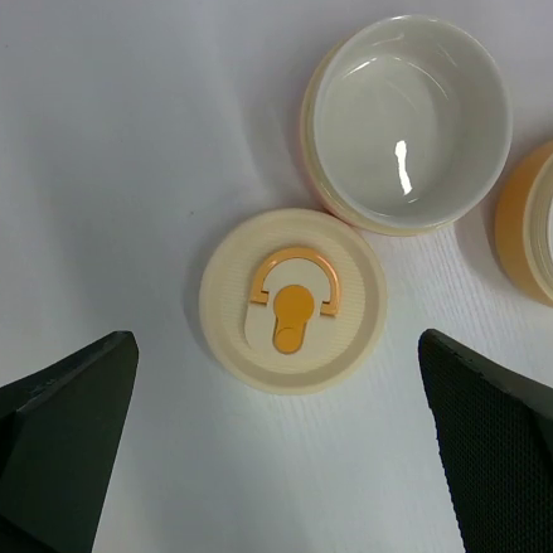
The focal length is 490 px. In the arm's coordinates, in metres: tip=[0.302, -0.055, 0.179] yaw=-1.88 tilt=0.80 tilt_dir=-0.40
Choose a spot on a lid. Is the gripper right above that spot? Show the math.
Lid: pixel (292, 296)
Spot straight below the gripper: (253, 293)
Error right in the picture ≈ 0.023 m
Error up in the picture ≈ -0.002 m
Picture right, in the arm's axes = (cos(yaw), sin(yaw)) = (cos(-1.88), sin(-1.88)) = (-0.304, -0.953)
Picture up, in the arm's axes = (-sin(yaw), cos(yaw)) = (0.953, -0.304)
Move = error right * picture right + error up * picture up = 0.023 * (-0.304, -0.953) + (-0.002) * (0.953, -0.304) = (-0.009, -0.021) m
New position = tip + move = (0.302, -0.055) + (-0.009, -0.021) = (0.293, -0.076) m
Distance to move = sqrt((-0.009)^2 + (-0.021)^2) = 0.023 m
Lined up (within 0.02 m)? 0.023 >= 0.02, so no
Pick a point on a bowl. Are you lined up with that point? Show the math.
Bowl: pixel (407, 121)
Spot straight below the gripper: (253, 293)
Error right in the picture ≈ 0.093 m
Error up in the picture ≈ 0.102 m
Picture right, in the arm's axes = (cos(yaw), sin(yaw)) = (cos(-1.88), sin(-1.88)) = (-0.304, -0.953)
Picture up, in the arm's axes = (-sin(yaw), cos(yaw)) = (0.953, -0.304)
Move = error right * picture right + error up * picture up = 0.093 * (-0.304, -0.953) + 0.102 * (0.953, -0.304) = (0.069, -0.120) m
New position = tip + move = (0.302, -0.055) + (0.069, -0.120) = (0.371, -0.175) m
Distance to move = sqrt(0.069^2 + (-0.120)^2) = 0.138 m
Lined up (within 0.02 m)? 0.138 >= 0.02, so no
